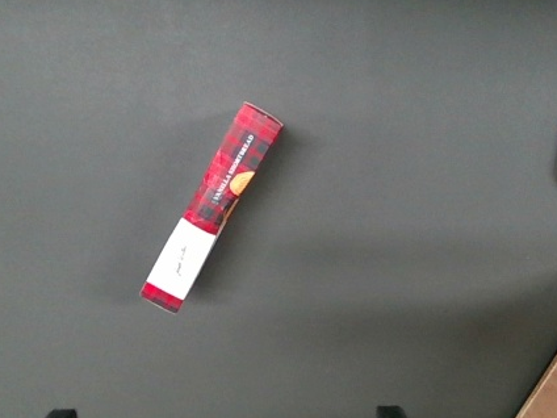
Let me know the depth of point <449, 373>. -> Close to 59.7 cm.
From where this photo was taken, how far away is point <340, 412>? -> Close to 60.1 cm.
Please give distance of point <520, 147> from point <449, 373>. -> Roughly 26.9 cm.
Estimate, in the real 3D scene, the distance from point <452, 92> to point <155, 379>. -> approx 45.4 cm
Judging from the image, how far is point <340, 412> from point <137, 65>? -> It's about 45.3 cm.
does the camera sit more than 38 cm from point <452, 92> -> Yes.
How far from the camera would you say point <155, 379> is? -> The depth is 58.1 cm.
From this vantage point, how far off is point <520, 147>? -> 54.6 cm from the camera.
